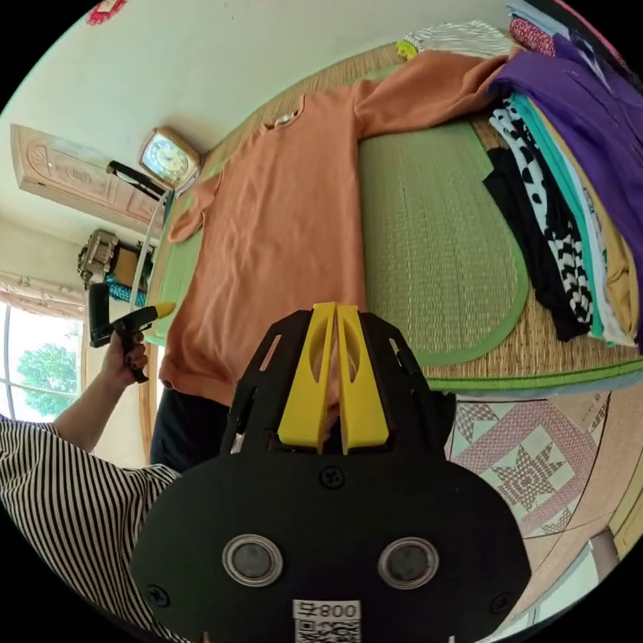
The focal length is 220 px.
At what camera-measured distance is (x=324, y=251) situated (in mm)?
326

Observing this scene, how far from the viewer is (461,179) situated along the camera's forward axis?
0.697ft

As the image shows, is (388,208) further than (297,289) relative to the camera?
No

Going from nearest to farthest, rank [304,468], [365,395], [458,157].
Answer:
1. [304,468]
2. [365,395]
3. [458,157]

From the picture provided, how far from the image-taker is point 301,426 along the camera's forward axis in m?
0.064

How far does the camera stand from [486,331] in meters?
0.181

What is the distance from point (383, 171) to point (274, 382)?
348 mm

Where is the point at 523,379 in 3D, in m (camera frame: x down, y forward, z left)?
(0.062, 0.153, -0.202)

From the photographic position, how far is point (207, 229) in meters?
0.631

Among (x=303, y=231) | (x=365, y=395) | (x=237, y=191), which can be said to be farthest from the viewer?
(x=237, y=191)

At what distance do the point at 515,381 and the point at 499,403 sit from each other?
24.36 inches

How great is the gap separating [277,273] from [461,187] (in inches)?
12.74

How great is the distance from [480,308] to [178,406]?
0.615 metres

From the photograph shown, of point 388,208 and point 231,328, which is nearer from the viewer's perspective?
point 388,208

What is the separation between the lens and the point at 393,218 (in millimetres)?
261

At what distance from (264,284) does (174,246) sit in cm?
81.9

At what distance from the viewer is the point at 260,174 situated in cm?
49.7

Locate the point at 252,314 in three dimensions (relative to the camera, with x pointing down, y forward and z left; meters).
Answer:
(-0.012, 0.394, 0.130)

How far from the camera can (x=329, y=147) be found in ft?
1.196

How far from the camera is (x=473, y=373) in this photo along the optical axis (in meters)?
0.184

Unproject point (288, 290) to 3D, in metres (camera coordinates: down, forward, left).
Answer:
(-0.052, 0.355, 0.055)

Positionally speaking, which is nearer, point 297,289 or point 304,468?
point 304,468

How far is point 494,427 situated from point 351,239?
79.2cm
